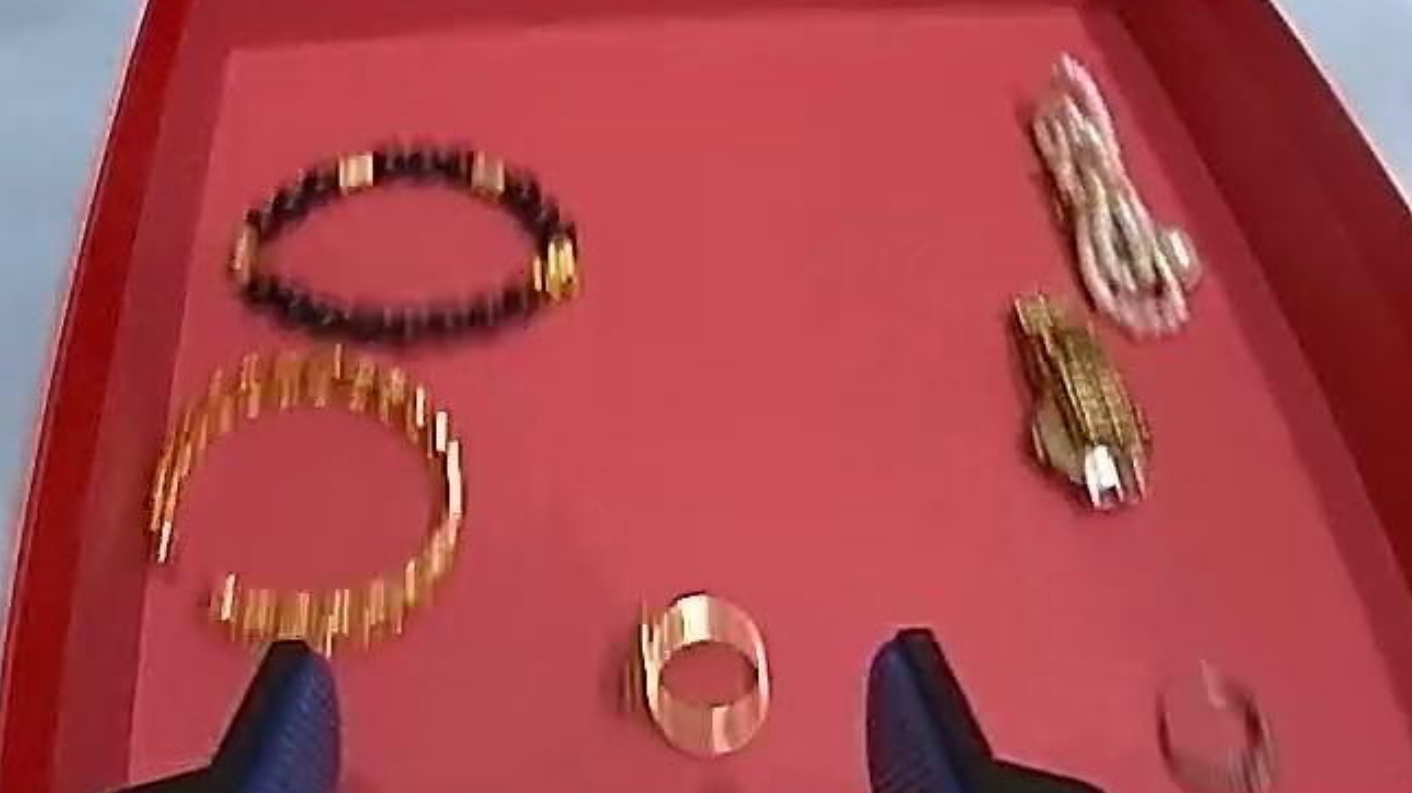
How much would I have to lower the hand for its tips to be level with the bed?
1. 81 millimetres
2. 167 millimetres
1
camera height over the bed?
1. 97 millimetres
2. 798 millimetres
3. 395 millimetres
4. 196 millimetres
4
